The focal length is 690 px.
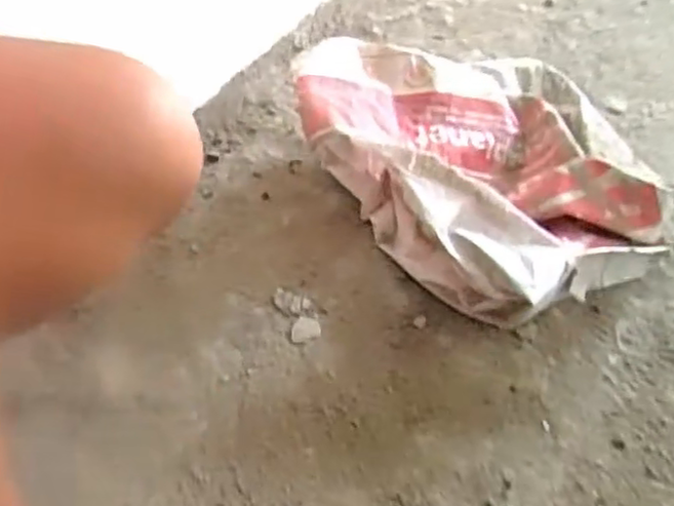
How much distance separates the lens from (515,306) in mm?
673

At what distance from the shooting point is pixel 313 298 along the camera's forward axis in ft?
2.530

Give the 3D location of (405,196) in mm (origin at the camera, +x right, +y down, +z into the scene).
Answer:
(69, -57, 699)

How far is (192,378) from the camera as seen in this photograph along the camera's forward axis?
69.8 centimetres

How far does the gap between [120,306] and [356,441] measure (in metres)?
0.305

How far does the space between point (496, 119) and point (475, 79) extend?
5.6cm

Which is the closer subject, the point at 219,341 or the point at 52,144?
the point at 52,144

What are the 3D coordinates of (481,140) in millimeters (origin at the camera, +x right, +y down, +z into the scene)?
(177, -138, 847)

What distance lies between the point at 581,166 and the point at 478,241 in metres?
0.186

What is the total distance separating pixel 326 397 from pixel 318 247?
0.656 feet

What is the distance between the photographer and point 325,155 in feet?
2.849

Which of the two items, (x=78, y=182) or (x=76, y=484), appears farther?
(x=76, y=484)

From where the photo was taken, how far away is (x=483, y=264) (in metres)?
0.674

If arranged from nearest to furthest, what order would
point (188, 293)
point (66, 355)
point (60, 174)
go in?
point (60, 174)
point (66, 355)
point (188, 293)

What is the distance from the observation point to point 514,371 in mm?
702

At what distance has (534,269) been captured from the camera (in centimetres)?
66.4

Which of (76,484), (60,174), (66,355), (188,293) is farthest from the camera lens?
(188,293)

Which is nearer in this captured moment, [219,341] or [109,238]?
[109,238]

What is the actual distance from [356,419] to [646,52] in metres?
0.801

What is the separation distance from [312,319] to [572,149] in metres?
0.367

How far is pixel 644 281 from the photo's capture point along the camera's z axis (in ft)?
2.606

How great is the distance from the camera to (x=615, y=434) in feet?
2.157

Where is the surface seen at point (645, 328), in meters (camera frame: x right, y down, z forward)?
(0.333, 0.082, 0.747)
